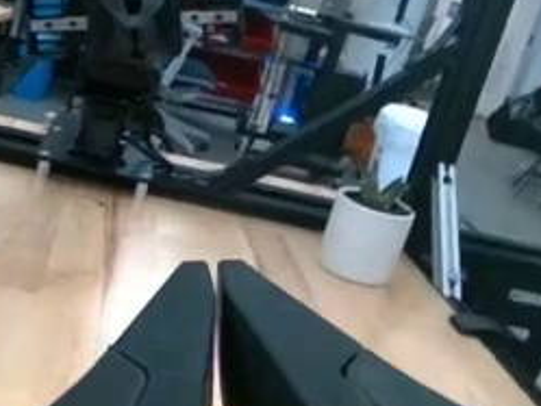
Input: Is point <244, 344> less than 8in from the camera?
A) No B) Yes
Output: B
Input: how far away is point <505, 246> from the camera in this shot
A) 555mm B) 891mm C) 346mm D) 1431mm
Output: B
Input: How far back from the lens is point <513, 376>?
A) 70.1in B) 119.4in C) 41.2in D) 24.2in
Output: D
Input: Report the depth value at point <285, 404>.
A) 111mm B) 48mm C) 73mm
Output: C
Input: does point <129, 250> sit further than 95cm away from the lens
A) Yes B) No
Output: B
